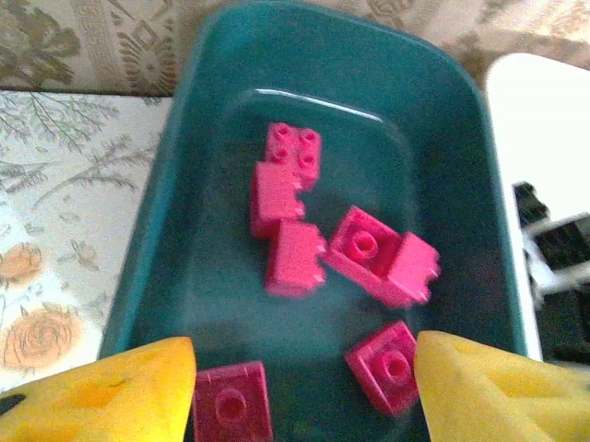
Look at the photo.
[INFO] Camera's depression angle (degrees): 64°
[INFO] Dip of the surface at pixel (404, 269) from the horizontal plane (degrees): 1°
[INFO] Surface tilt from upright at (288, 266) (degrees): 89°
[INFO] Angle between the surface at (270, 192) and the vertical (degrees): 87°
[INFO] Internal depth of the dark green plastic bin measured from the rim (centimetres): 6 cm
